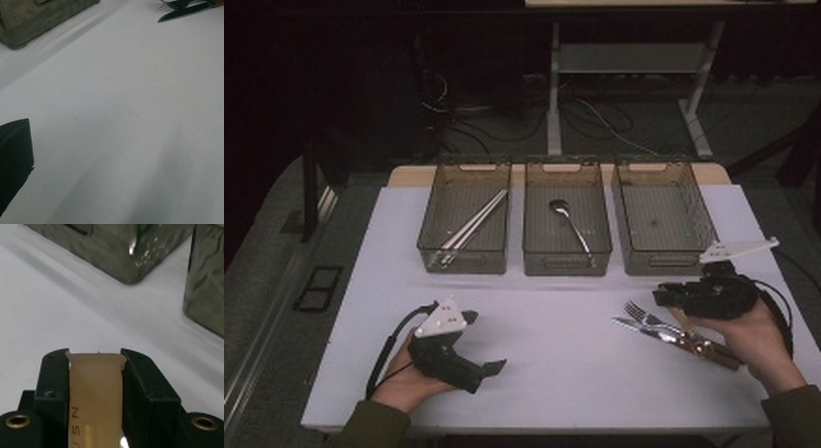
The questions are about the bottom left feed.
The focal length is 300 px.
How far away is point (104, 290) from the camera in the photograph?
0.757 feet

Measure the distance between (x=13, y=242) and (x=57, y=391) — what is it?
0.782 feet

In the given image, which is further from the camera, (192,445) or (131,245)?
(131,245)

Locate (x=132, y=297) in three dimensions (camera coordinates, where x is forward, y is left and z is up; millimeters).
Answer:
(224, -14, 28)

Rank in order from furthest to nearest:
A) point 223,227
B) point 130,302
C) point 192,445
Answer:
point 130,302 > point 223,227 > point 192,445

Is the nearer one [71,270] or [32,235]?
[71,270]

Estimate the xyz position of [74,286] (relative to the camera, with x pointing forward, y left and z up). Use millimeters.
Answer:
(237, 30, 39)

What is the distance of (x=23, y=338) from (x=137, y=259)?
97mm

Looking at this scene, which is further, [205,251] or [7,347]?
[7,347]

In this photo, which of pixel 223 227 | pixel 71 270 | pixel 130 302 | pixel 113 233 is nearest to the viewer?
pixel 223 227

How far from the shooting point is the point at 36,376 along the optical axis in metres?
0.195

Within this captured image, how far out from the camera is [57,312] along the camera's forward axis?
224 millimetres

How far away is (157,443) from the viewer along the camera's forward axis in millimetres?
74

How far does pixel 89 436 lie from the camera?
8.8cm

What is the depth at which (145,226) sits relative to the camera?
19.8cm

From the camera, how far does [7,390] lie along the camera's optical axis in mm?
191

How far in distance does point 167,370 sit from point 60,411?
0.418 feet

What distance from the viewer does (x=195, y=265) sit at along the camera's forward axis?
0.176 meters

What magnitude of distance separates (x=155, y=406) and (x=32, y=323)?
0.165 m

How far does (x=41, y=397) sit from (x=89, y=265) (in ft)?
0.621

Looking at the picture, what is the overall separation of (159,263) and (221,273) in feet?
0.261

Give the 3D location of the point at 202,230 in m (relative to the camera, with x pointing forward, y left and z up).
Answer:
(0.155, -0.042, 0.050)

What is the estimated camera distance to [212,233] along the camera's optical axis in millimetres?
152
